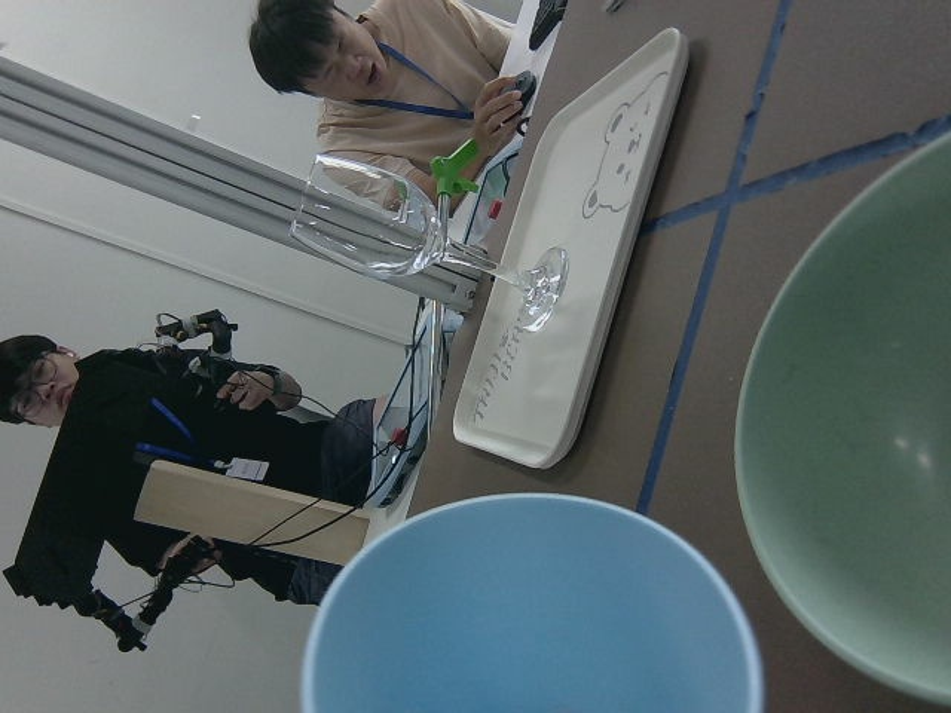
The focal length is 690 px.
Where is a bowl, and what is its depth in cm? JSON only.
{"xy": [520, 642], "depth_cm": 19.0}
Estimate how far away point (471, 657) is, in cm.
18.9
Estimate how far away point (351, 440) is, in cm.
161.9
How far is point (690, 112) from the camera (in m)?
0.426
